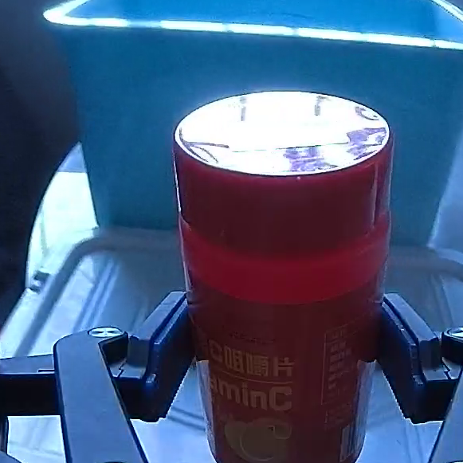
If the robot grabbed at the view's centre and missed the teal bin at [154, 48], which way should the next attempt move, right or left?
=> left
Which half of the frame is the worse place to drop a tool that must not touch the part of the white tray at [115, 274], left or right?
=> left
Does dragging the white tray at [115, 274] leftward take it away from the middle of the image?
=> yes
